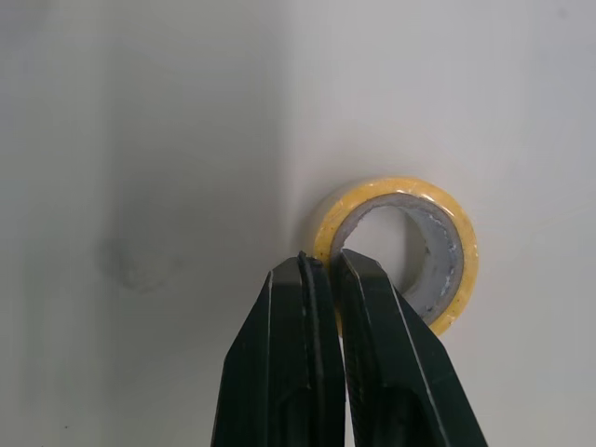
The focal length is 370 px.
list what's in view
A yellow roll of tape with a grey core, two dark gripper fingers and a pale grey-white surface.
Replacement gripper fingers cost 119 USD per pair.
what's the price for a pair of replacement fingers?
119 USD
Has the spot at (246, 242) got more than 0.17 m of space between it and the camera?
no
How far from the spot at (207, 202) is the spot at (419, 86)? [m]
It comes to 0.074 m.
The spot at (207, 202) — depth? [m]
0.106 m or so.
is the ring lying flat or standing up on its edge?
It's lying flat on its side.
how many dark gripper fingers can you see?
There are two.
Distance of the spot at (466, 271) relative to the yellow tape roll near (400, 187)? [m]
Approximately 0.030 m.
